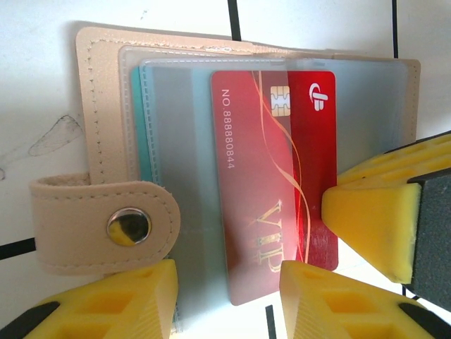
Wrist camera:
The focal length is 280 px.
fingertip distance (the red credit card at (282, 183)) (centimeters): 3.8
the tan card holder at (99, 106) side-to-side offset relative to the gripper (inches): left: 1.5
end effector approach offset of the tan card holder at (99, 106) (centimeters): 1.4
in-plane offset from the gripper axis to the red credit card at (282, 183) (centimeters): right: 2.1 and up: 2.1
